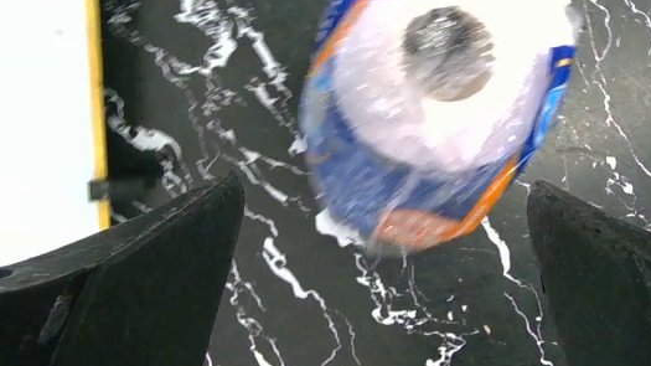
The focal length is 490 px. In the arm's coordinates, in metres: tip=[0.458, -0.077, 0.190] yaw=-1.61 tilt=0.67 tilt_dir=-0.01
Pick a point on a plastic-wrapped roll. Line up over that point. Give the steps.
Plastic-wrapped roll: pixel (437, 82)
Where the gripper would land: (386, 160)
Error right in the picture ~ 0.019 m
Error up in the picture ~ 0.029 m
Picture right, in the arm's axes = (cos(yaw), sin(yaw)) = (cos(-1.61), sin(-1.61)) = (-0.039, -0.999)
Picture up, in the arm's axes = (-sin(yaw), cos(yaw)) = (0.999, -0.039)
Move = error right * picture right + error up * picture up = 0.019 * (-0.039, -0.999) + 0.029 * (0.999, -0.039) = (0.028, -0.020) m
Target = tip + move = (0.458, -0.077) + (0.028, -0.020) = (0.486, -0.097) m
Distance to move = sqrt(0.028**2 + (-0.020)**2) = 0.034 m
Already lined up (within 0.02 m)? 0.034 >= 0.02, so no
